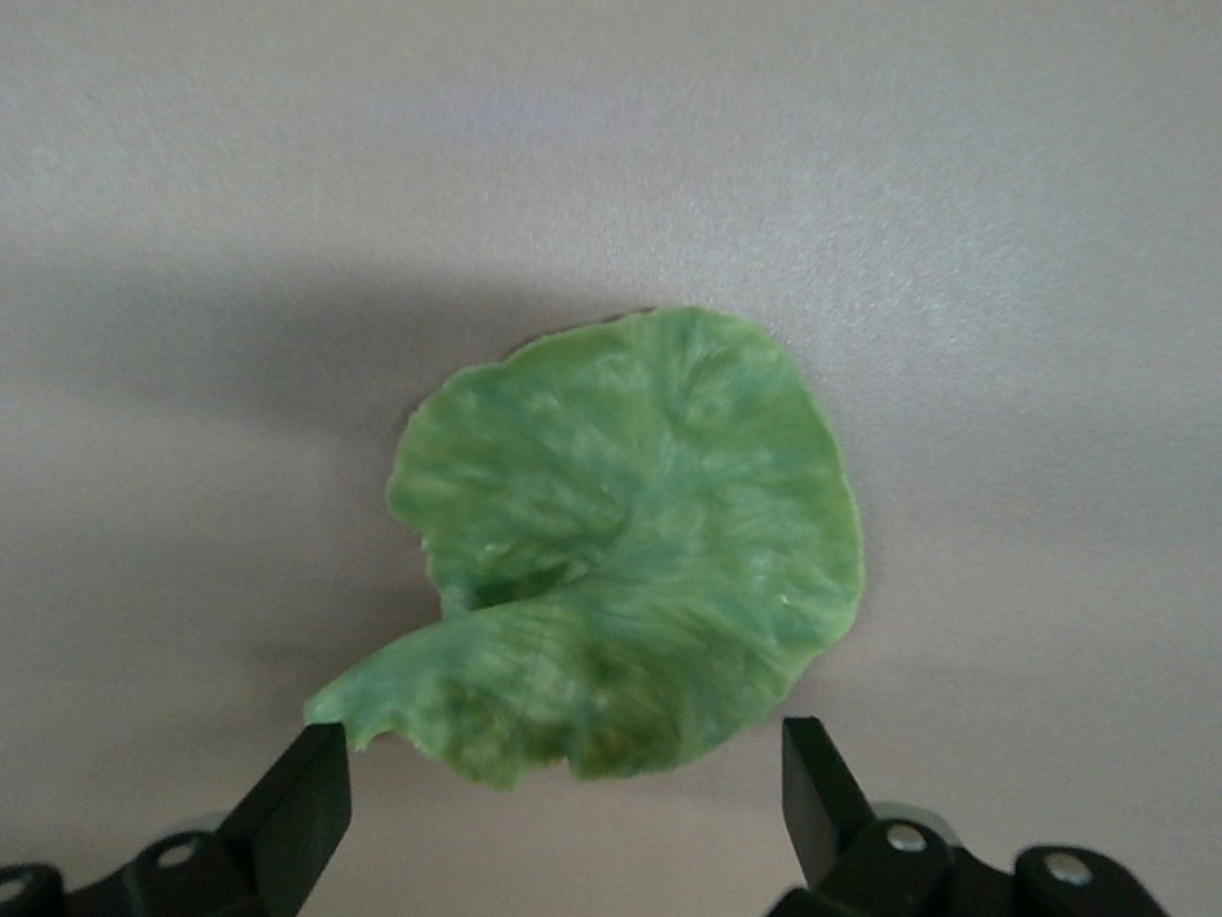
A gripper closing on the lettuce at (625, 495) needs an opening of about 11.4 centimeters.
